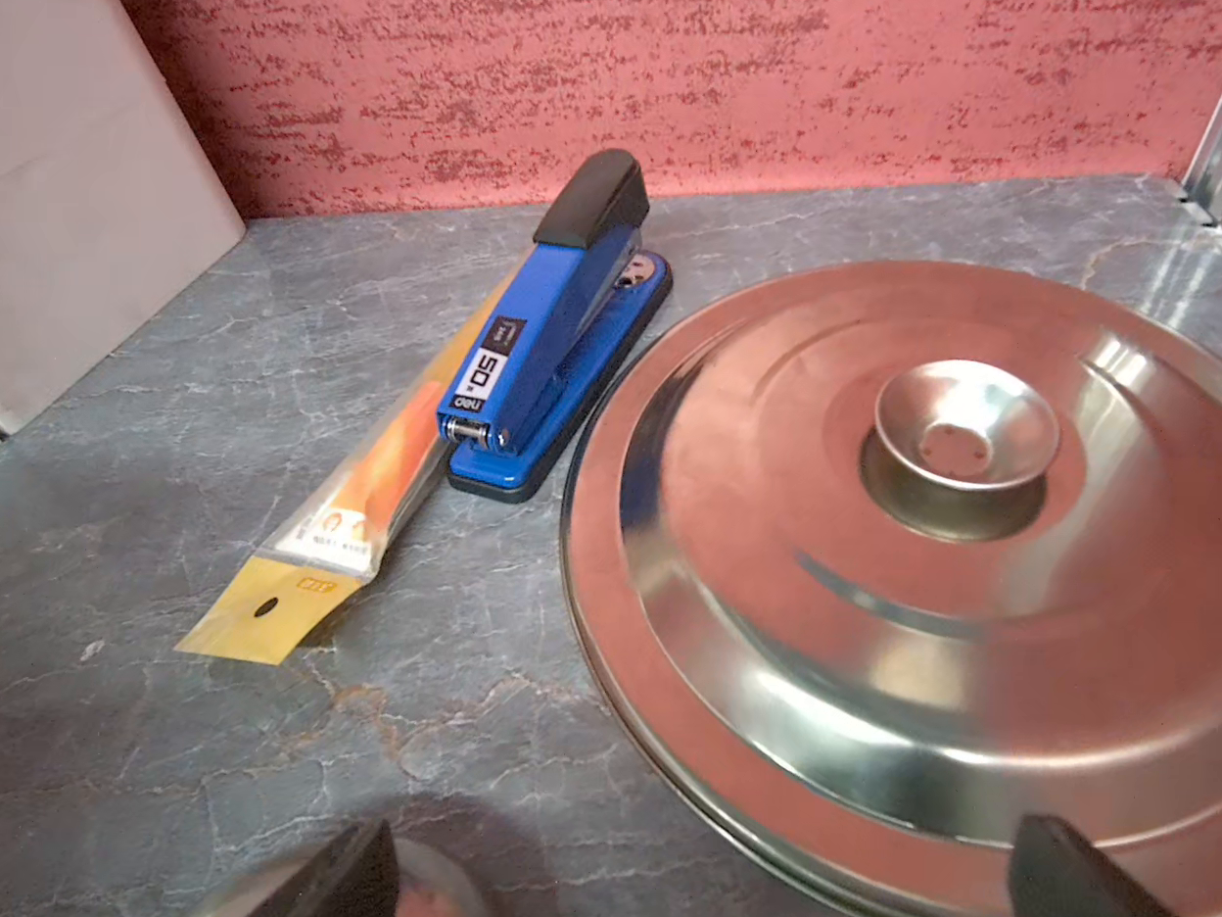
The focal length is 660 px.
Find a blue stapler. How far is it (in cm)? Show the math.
Position in the image: (584, 294)
Opposite edges: (454, 486), (645, 194)
Apparent size = √((645 − 454)² + (486 − 194)²) = 349 px
Actual size ≈ 14.6 cm
Depth = focal length × actual size / apparent size = 660 × 14.6 / 349 = 27.6 cm
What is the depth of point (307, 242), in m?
0.38
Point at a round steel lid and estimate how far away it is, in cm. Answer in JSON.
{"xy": [891, 657], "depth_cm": 18.0}
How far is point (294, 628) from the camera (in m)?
0.20
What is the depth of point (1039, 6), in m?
0.35
